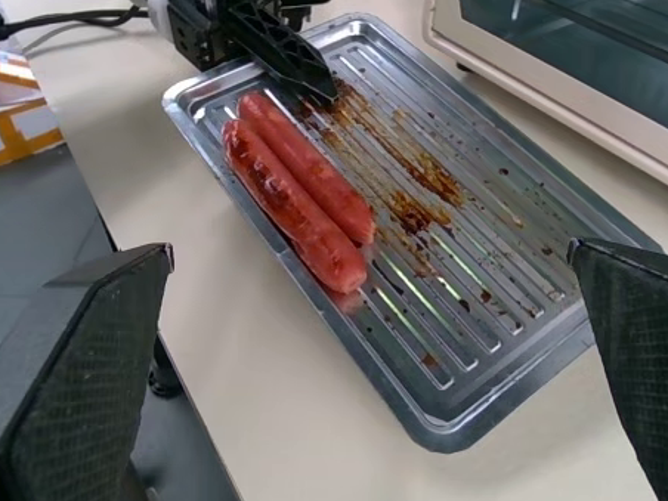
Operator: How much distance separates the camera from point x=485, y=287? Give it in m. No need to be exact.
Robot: 0.26 m.
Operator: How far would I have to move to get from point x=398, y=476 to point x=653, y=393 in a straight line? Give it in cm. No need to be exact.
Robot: 16 cm.
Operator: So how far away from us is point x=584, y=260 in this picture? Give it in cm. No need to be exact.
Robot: 10 cm.
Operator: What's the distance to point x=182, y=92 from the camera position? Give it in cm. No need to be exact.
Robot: 30 cm.
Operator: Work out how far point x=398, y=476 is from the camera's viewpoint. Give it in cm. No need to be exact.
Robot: 22 cm.
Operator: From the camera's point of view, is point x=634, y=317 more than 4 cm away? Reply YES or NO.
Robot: YES.
